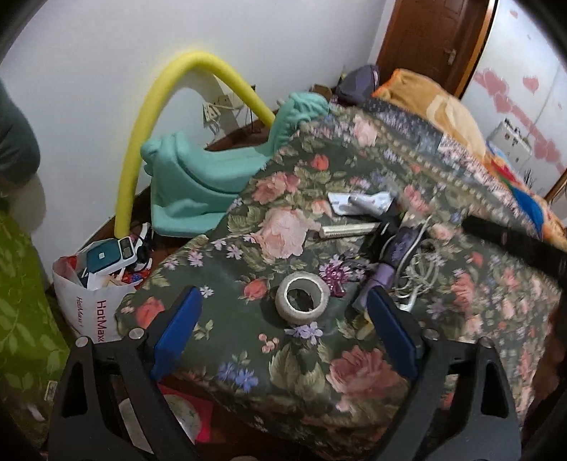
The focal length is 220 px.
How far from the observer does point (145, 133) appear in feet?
1.744

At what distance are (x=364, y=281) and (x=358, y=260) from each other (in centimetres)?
2.1

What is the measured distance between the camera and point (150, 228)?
26.96 inches

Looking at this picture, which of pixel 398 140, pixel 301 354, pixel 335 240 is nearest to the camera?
pixel 301 354

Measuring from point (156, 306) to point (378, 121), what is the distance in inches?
17.20

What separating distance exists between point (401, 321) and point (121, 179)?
791 millimetres

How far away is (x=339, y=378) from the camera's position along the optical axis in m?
0.129

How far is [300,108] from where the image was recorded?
0.543m

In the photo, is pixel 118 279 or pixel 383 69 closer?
pixel 118 279

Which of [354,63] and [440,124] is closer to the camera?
[440,124]

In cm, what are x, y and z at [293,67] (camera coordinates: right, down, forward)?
(5.9, -94.2, 101.7)

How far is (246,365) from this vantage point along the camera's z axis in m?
0.127

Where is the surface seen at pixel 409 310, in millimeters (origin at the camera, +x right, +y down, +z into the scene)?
(110, 70, 160)

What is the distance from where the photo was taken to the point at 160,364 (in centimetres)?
6.2

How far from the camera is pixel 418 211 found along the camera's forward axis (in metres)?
0.277

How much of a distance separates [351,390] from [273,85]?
1.253 m

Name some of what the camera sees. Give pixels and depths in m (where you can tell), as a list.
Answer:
- teal cloth [198,184]: 0.578 m
- floral bedspread [284,356]: 0.137 m
- squeezed tube [359,203]: 0.207 m
- white HotMax bag [94,306]
- silver stick [350,230]: 0.196 m
- yellow foam tube [155,116]: 0.527 m

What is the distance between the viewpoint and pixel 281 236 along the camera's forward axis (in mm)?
187
